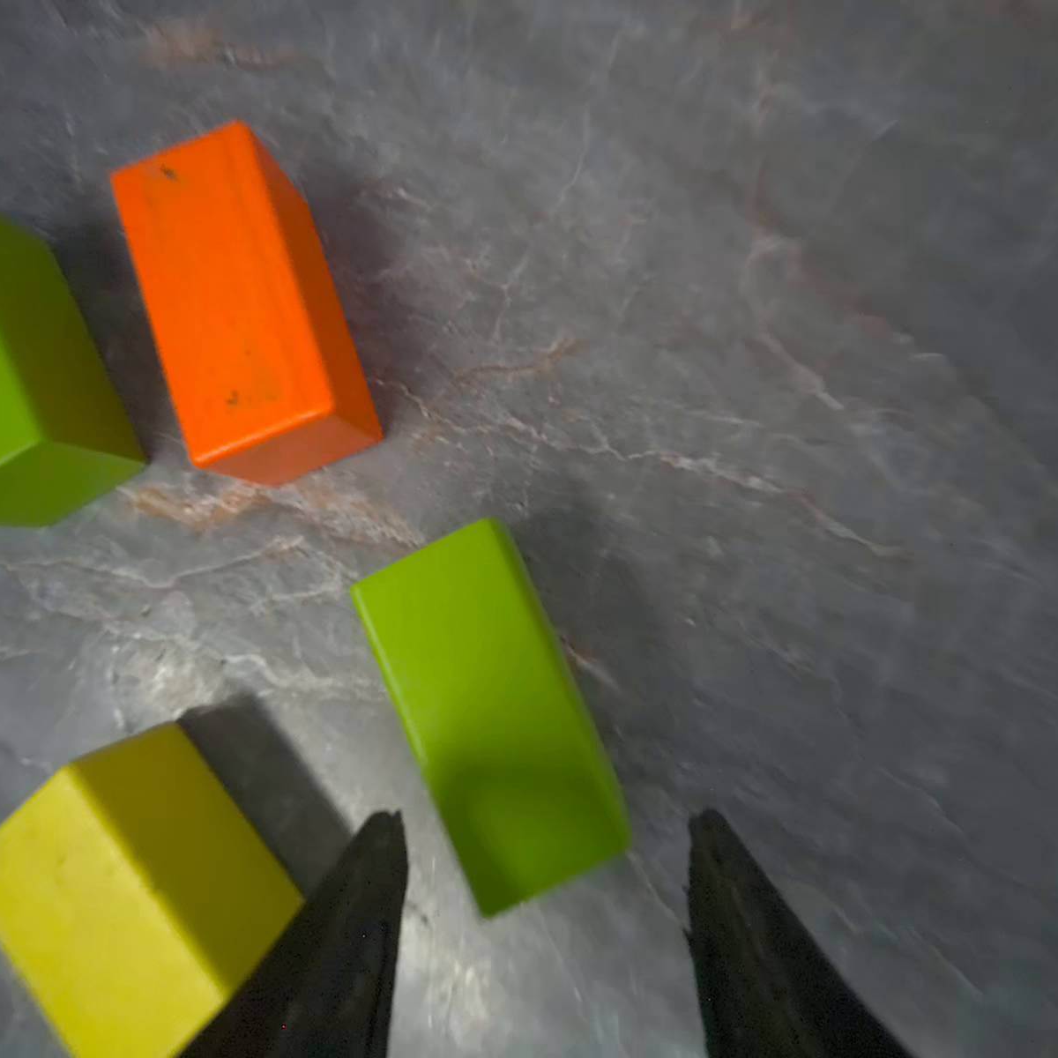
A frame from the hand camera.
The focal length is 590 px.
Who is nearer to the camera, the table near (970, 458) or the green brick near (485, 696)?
the green brick
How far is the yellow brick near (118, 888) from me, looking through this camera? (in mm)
108 millimetres
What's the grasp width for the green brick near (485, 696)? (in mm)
31 millimetres
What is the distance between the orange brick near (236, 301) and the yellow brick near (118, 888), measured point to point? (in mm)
104 millimetres
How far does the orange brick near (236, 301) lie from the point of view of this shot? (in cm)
11.3 centimetres
